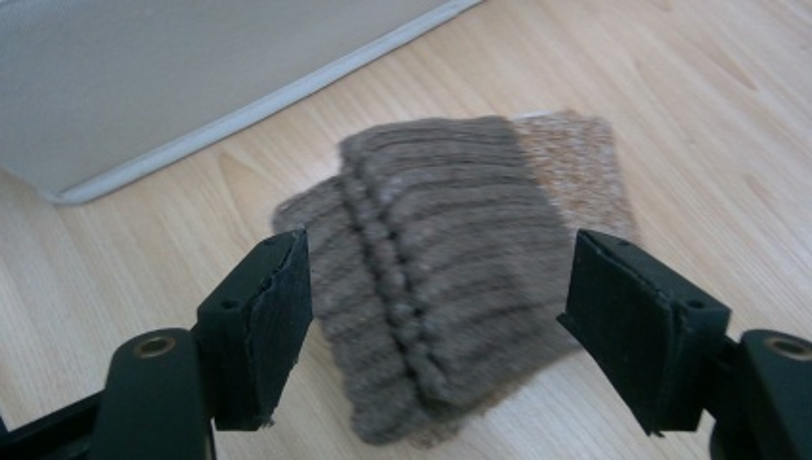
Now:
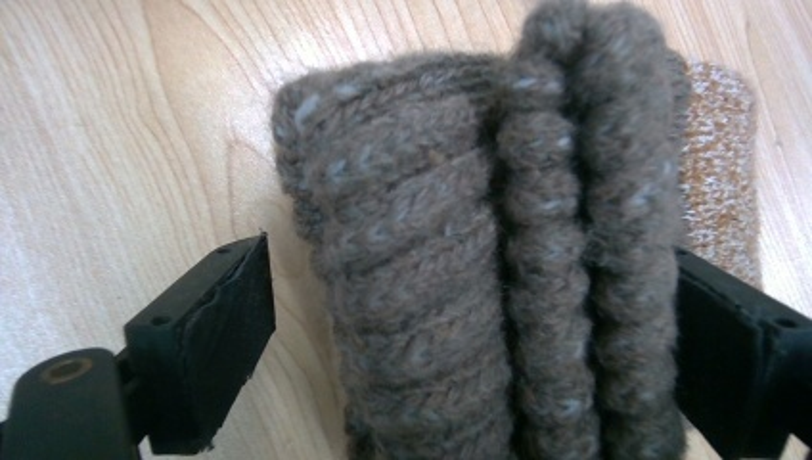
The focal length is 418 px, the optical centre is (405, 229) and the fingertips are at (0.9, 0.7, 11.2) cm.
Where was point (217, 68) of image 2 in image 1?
[269, 198]
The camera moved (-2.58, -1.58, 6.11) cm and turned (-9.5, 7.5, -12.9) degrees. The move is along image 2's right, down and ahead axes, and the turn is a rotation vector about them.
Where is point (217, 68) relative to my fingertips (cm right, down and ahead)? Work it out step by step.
In image 1: (269, 198)
Lens distortion: small, but there's too little parallax to triangulate reliably
Depth by eye ≈ 12.6 cm
Right of the camera = (x - centre x) * depth / focal length = (217 - 405) * 12.6 / 418 = -5.7 cm
Down from the camera = (y - centre y) * depth / focal length = (68 - 229) * 12.6 / 418 = -4.9 cm
From the fingertips = (right, down, depth) - fingertips = (-5.7, -4.9, 12.6) - (0.9, 0.7, 11.2) = (-6.6, -5.6, 1.4) cm
Would the fingertips close on that exact spot? no
